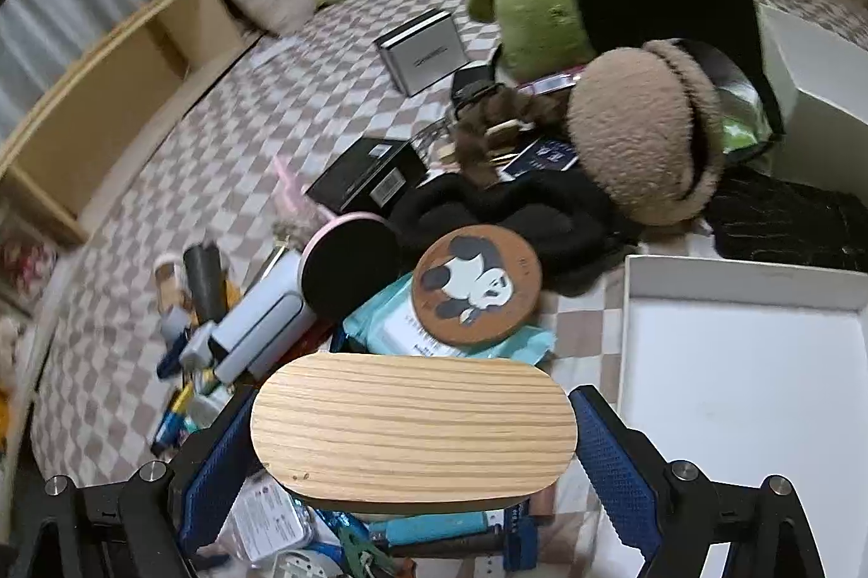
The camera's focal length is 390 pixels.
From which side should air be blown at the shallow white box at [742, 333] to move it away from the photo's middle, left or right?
left

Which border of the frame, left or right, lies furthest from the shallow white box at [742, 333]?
left

